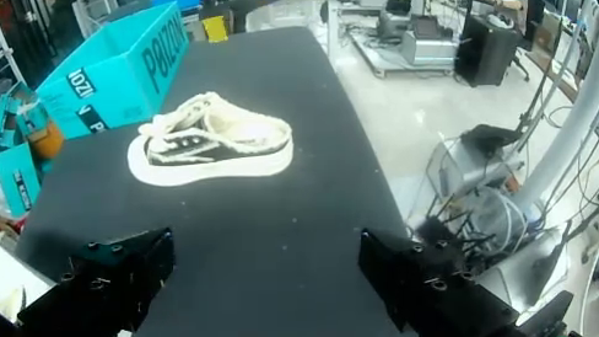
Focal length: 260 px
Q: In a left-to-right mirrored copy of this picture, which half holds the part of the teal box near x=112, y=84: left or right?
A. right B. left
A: A
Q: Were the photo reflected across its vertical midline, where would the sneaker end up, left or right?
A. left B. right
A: B
